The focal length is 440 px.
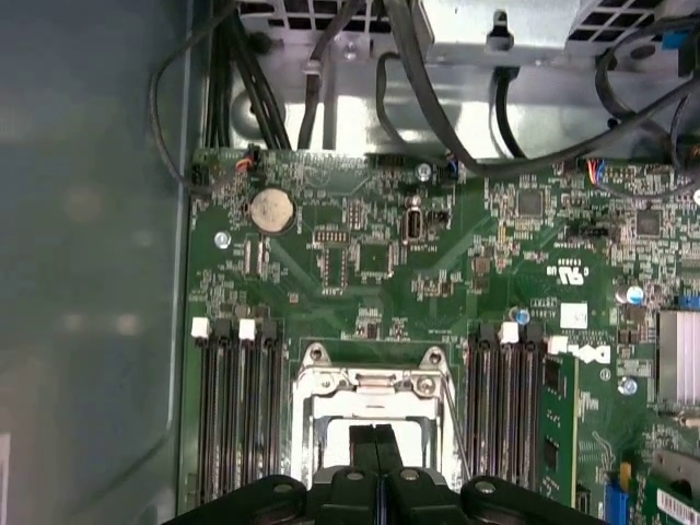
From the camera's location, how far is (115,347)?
149 millimetres

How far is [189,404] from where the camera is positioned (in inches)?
7.94

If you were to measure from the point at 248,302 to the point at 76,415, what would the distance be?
0.292 feet

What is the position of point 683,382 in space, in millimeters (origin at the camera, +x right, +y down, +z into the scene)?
(152, 52, 194)

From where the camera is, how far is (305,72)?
221mm

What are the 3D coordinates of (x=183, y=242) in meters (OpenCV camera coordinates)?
(-0.077, -0.012, 0.203)

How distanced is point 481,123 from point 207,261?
0.154 meters

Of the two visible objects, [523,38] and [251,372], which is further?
[251,372]

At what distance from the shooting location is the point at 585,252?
0.679 feet

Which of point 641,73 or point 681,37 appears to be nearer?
point 681,37

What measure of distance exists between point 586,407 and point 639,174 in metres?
0.115

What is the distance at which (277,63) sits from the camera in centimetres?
22.6

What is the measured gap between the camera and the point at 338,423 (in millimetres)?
195

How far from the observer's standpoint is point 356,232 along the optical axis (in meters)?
0.207

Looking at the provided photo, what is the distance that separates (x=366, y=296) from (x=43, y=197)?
0.133 meters

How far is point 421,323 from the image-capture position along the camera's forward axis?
0.673ft

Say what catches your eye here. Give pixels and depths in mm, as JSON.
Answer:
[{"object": "green motherboard", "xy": [361, 264], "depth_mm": 206}]

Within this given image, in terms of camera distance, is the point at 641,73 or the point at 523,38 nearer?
the point at 523,38
